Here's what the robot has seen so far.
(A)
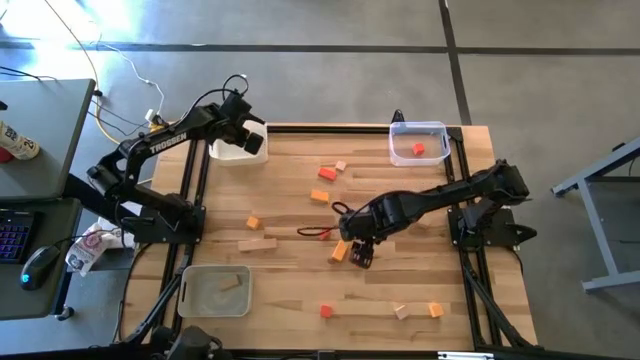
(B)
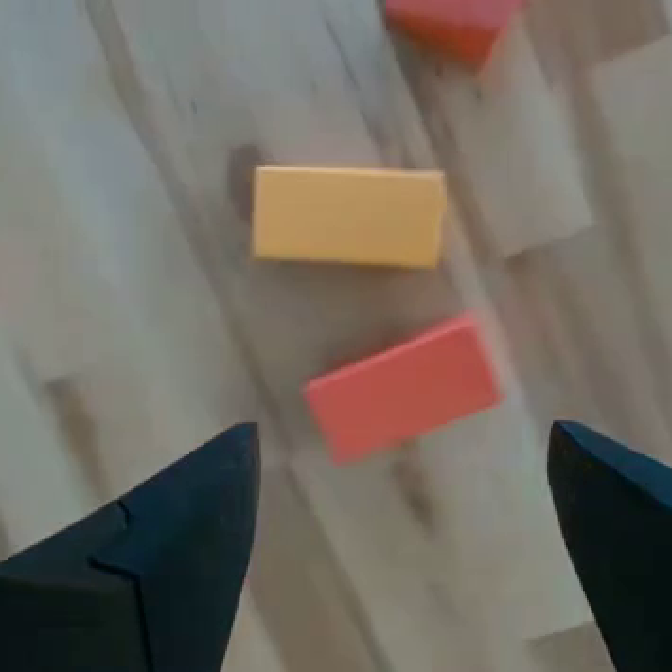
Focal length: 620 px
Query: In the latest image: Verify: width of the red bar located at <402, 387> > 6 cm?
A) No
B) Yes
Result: A
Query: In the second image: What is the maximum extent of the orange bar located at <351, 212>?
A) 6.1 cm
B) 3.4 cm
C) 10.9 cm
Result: A
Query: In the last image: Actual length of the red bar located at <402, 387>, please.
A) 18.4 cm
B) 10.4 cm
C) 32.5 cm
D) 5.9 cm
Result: D
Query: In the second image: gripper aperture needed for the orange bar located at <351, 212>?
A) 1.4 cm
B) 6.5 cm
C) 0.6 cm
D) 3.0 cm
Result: D
